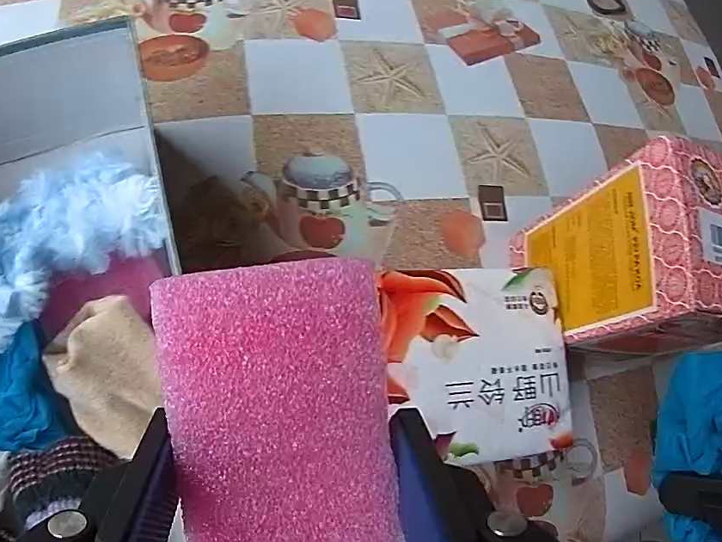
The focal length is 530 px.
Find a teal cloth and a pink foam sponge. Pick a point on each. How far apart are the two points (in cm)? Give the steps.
Teal cloth: at (23, 415), depth ~ 22.6 cm
Pink foam sponge: at (272, 357), depth ~ 10.2 cm
Difference across the image ~ 13.1 cm
Depth difference = 22.6 - 10.2 = 12.4 cm
Distance = sqrt(difference across the image**2 + depth difference**2) = sqrt(13.1**2 + 12.4**2) = 18.0 cm
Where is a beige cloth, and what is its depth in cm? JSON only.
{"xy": [100, 361], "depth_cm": 20.7}
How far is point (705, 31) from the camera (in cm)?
120.4
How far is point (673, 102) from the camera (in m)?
0.370
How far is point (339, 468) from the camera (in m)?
0.102
